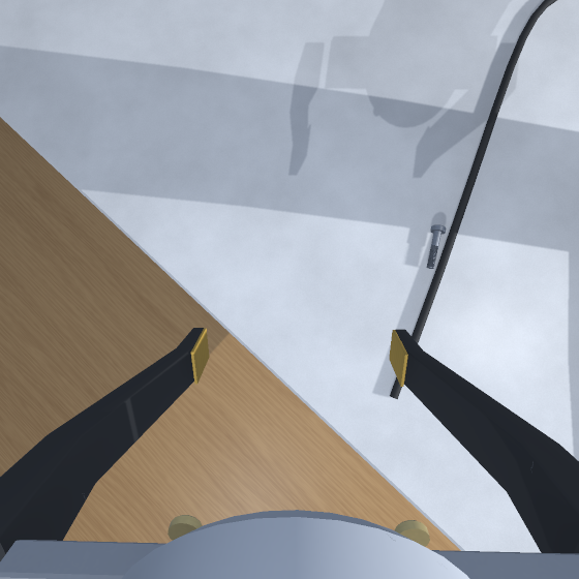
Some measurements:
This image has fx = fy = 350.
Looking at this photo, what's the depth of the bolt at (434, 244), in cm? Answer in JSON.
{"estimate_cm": 23.4}
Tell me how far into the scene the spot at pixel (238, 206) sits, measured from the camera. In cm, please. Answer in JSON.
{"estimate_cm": 25.2}
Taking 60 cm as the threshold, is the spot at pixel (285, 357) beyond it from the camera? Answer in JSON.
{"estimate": false}
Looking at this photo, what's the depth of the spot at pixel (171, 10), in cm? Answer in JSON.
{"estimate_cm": 27.6}
